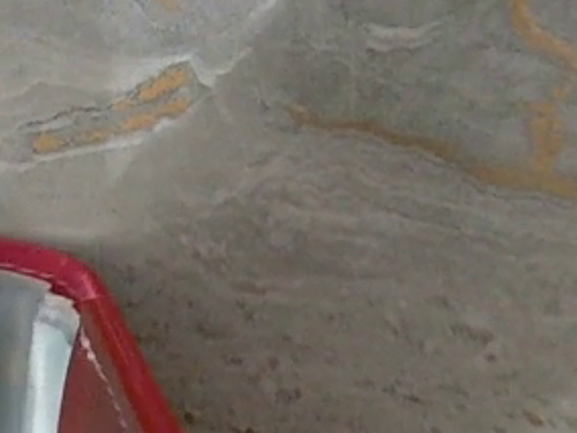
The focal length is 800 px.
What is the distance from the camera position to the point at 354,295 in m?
0.10

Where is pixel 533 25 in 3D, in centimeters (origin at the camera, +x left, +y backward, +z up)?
(-2.8, -9.5, 2.2)

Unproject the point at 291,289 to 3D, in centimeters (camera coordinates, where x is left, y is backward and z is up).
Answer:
(0.0, -10.4, -1.0)

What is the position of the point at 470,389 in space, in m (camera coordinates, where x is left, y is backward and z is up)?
(-0.024, -0.104, -0.023)

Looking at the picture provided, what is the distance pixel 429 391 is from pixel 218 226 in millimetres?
36

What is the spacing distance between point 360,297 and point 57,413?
4.2 cm

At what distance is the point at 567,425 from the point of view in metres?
0.10

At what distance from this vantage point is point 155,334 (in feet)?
0.35

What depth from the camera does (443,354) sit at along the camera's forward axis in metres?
0.10

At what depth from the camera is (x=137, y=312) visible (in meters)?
0.11

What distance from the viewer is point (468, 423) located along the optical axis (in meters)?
0.10

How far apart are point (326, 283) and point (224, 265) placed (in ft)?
0.04

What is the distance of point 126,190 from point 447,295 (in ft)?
0.14

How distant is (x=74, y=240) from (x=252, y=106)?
0.098 feet

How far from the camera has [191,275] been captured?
105 mm

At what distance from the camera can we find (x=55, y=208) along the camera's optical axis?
10.6 cm

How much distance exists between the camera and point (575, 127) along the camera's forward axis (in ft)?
0.32

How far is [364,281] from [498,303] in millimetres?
17
